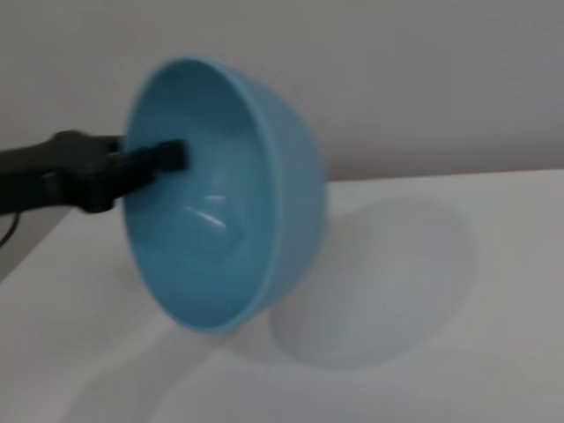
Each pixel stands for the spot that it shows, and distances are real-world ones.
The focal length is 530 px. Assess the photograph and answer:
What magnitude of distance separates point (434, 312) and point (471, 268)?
0.04 meters

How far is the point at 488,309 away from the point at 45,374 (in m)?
0.39

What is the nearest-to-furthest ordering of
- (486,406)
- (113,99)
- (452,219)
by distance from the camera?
(486,406)
(452,219)
(113,99)

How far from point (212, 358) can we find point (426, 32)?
0.904 feet

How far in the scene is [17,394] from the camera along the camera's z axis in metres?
0.49

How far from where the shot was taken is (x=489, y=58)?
0.36 meters

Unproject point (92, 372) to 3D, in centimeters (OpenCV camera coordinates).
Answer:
(-16.6, 13.6, 45.8)

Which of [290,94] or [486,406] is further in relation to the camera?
[290,94]

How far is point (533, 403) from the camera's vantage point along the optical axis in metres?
0.26

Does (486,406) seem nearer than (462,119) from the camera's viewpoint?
Yes

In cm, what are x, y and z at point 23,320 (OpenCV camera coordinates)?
(-29.4, 12.0, 59.9)

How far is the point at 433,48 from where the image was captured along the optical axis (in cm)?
37.0

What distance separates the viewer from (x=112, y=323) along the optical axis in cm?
50.1

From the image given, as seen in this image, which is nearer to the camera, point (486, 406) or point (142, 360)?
point (486, 406)

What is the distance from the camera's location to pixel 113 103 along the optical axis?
0.59 meters

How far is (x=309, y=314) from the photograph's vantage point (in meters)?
0.38

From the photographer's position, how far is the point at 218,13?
16.82 inches

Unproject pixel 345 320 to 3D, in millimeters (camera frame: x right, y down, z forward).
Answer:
(38, 72, 358)

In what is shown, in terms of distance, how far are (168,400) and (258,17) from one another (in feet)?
0.96

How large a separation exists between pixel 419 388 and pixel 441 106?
214mm

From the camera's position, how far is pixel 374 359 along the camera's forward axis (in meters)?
0.32

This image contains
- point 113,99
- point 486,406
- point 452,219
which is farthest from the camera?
point 113,99

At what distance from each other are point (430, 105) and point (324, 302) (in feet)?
0.56
